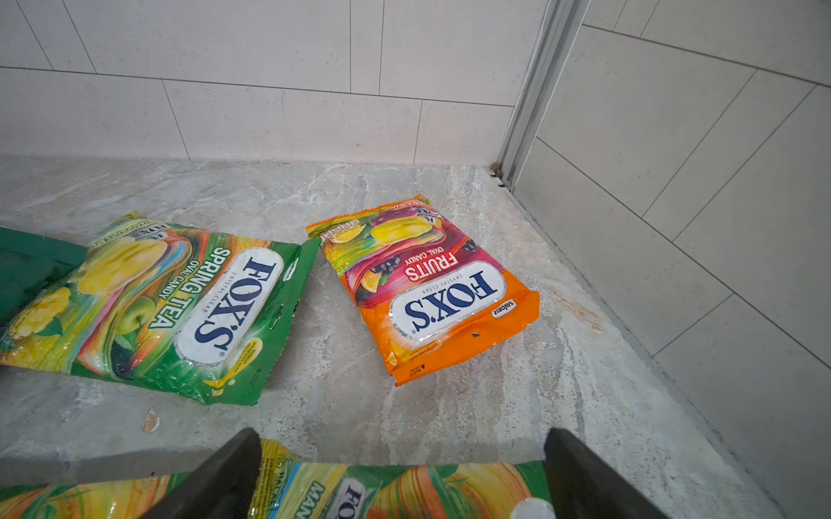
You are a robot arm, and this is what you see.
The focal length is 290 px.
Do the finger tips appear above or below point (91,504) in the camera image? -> Above.
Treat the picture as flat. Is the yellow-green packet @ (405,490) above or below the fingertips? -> Below.
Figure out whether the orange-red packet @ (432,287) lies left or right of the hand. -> Right.
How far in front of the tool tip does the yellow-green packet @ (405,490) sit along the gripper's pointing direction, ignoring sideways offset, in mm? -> ~13 mm.
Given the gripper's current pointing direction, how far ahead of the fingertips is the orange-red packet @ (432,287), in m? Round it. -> ~0.12 m.
